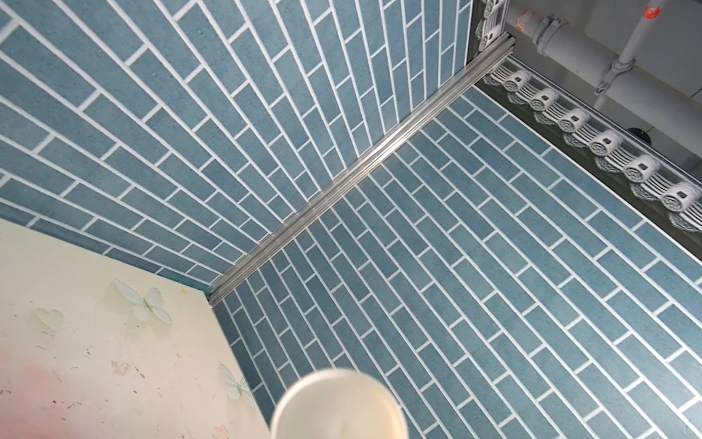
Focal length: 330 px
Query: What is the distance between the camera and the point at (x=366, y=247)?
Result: Seen from the camera, the point at (x=366, y=247) lies at a depth of 79 centimetres.
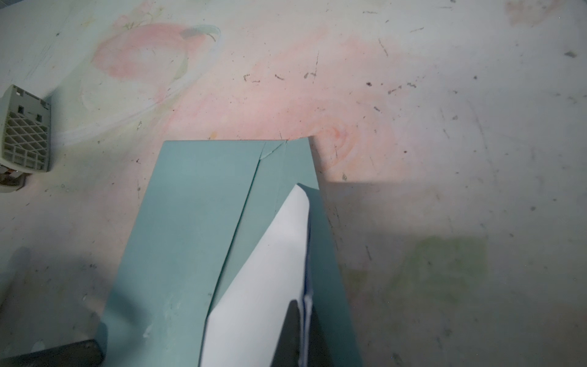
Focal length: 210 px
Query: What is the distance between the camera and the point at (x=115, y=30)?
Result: Seen from the camera, the point at (x=115, y=30) lies at a depth of 26 centimetres.
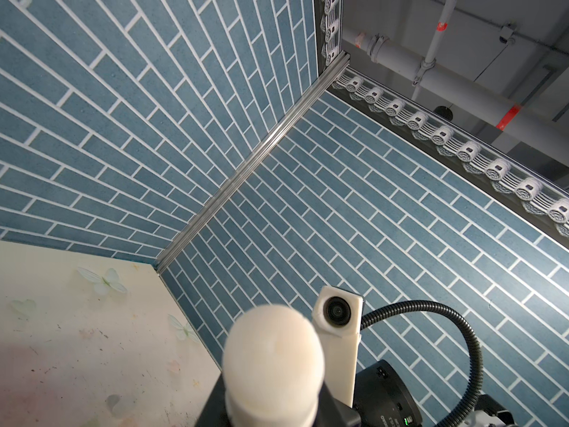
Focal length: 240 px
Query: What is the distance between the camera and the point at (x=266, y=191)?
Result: Seen from the camera, the point at (x=266, y=191) lies at a depth of 80 centimetres.
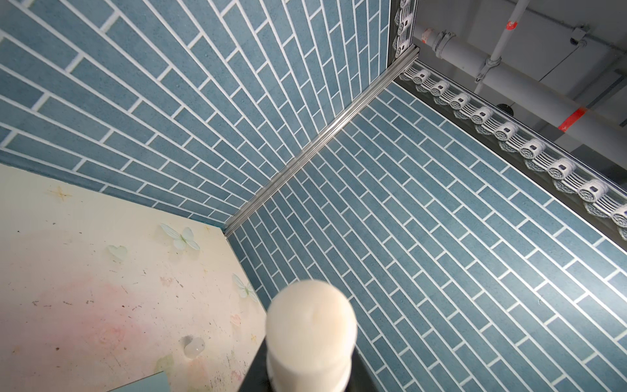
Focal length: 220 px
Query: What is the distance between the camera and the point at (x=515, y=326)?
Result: Seen from the camera, the point at (x=515, y=326) lies at a depth of 55 centimetres.
